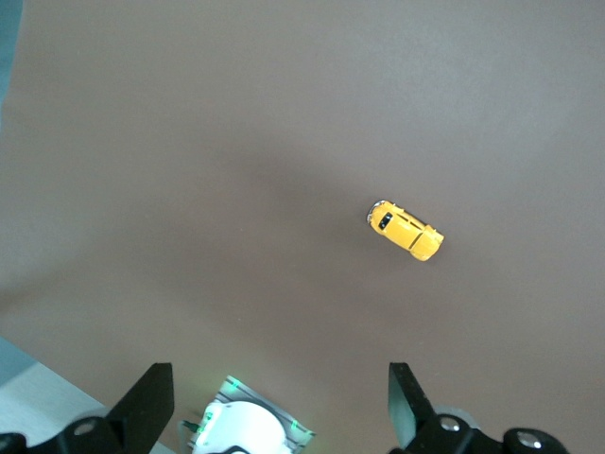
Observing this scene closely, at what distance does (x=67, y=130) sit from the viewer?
0.62 m

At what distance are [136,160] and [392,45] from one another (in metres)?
0.43

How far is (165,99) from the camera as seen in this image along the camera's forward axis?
56.0cm

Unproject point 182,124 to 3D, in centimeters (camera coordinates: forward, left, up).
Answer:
(56.5, 19.0, 16.5)

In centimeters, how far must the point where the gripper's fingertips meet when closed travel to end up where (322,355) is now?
48.4

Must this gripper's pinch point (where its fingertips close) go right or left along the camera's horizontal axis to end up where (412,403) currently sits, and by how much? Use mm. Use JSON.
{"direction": "right", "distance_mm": 45}

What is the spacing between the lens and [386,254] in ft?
1.81

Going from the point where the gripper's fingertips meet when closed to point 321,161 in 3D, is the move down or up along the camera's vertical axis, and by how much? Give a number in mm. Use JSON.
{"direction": "up", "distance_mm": 164}

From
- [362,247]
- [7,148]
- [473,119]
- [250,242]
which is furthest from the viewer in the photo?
[7,148]

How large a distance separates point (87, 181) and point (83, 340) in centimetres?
33.8

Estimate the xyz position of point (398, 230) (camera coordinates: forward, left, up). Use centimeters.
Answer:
(50.0, -12.7, 0.1)

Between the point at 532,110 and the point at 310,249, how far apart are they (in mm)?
352

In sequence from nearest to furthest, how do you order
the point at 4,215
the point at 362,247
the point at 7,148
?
the point at 362,247 < the point at 7,148 < the point at 4,215

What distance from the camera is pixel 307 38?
1.611 ft

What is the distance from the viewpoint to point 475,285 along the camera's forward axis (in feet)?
1.75

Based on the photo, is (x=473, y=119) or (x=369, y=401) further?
(x=369, y=401)

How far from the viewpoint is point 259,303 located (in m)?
0.62

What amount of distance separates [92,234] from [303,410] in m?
0.50

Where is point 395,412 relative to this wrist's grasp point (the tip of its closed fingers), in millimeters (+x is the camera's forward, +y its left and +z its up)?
(-26, -44, -7)

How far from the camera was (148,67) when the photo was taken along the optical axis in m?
0.55

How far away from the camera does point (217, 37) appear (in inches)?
20.36

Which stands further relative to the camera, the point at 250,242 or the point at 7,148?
the point at 7,148

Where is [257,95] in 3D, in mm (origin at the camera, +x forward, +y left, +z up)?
(527, 69, 196)

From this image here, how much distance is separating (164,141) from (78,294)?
1.218 feet

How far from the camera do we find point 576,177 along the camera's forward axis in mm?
464

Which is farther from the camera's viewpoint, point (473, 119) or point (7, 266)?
point (7, 266)

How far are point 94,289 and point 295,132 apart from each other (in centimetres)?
49.8
